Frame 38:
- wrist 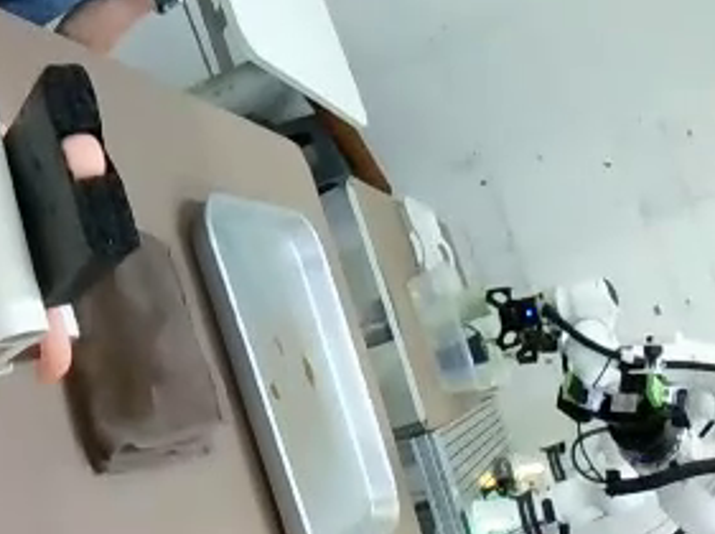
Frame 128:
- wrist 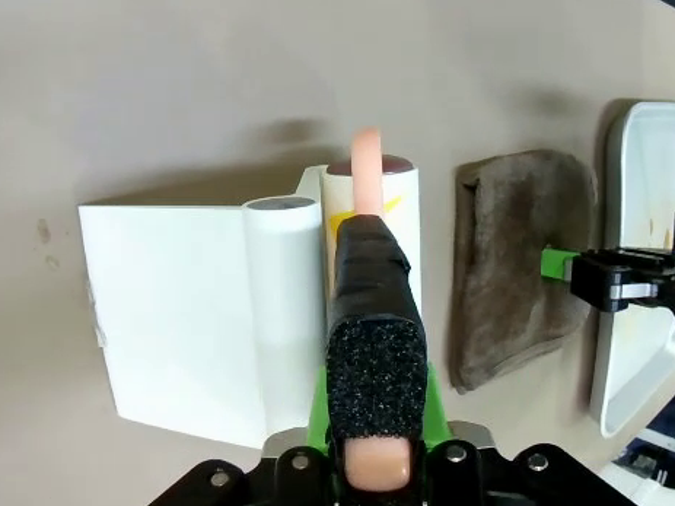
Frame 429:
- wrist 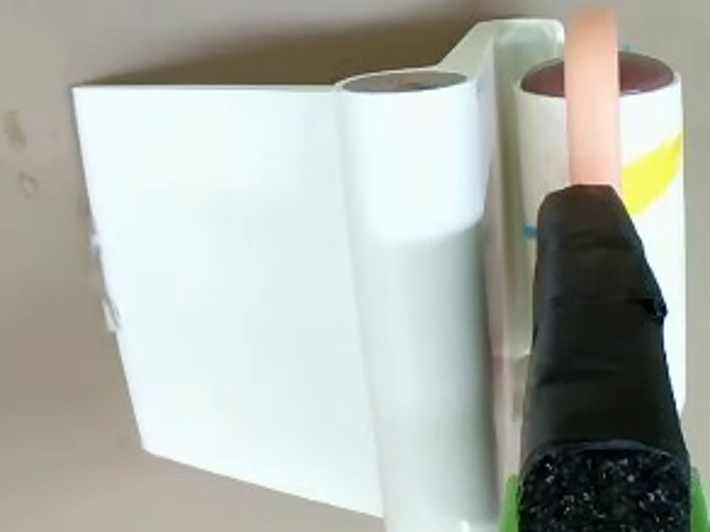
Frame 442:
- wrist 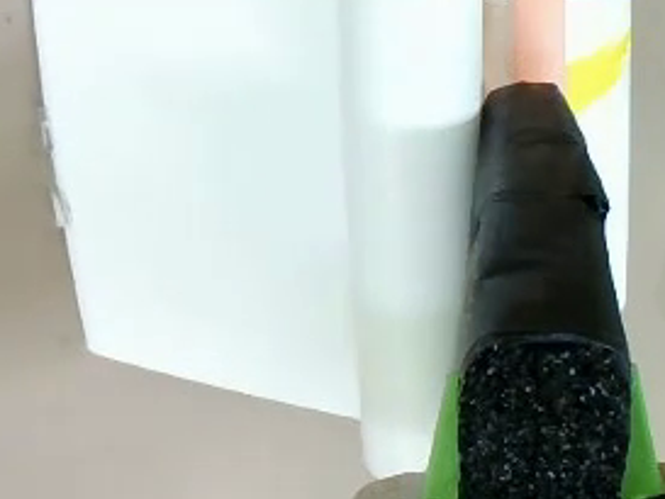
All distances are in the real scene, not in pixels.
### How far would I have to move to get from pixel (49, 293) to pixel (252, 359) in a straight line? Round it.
6 centimeters

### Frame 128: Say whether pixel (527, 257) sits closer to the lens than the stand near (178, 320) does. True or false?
False

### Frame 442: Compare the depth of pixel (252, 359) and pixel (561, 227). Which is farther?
Pixel (252, 359)

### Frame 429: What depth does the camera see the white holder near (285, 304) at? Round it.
20 centimeters

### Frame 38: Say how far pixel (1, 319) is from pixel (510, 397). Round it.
300 centimeters

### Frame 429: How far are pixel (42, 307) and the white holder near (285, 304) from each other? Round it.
8 centimeters

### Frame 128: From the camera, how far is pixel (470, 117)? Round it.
33 centimeters

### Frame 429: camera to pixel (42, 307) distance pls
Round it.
23 centimeters

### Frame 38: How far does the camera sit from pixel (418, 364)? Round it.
217 centimeters

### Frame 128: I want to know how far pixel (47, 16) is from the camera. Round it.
18 centimeters

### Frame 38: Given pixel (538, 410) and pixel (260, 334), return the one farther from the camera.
Pixel (538, 410)

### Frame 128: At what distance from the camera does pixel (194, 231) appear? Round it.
19 centimeters

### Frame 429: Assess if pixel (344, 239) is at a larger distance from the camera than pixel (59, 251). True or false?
False

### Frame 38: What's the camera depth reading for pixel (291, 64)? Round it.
133 centimeters

